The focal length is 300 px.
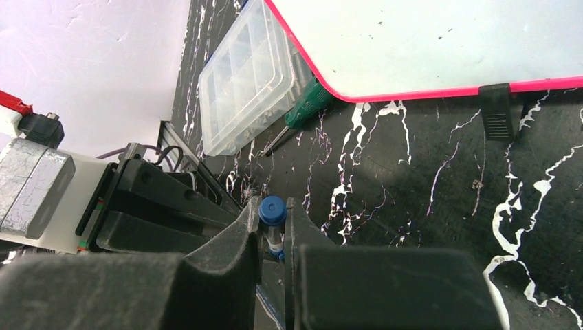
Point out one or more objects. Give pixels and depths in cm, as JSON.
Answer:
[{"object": "black clip", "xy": [495, 110], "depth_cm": 14.9}, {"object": "green-handled screwdriver", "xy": [302, 113], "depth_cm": 29.8}]

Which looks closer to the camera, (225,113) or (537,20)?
(537,20)

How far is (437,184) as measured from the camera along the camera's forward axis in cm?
20.4

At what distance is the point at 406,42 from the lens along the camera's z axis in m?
0.168

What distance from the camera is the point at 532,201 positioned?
162 millimetres

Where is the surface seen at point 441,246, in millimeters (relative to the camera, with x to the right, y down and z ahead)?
(101, 53, 199)

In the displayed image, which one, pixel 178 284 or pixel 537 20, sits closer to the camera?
pixel 178 284

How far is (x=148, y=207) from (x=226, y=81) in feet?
0.771

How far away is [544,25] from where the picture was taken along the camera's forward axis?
12.3cm

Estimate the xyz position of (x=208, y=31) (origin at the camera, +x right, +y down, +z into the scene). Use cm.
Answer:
(-15.7, -25.7, 55.9)

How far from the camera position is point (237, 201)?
0.433 meters

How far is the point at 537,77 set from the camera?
0.141 m

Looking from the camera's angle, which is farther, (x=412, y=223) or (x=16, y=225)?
(x=412, y=223)

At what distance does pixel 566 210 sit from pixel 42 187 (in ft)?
0.836

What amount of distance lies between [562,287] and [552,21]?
0.422 feet

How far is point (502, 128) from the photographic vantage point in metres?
0.153

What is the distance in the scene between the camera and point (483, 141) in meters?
0.182

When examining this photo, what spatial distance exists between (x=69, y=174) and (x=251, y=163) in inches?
10.38
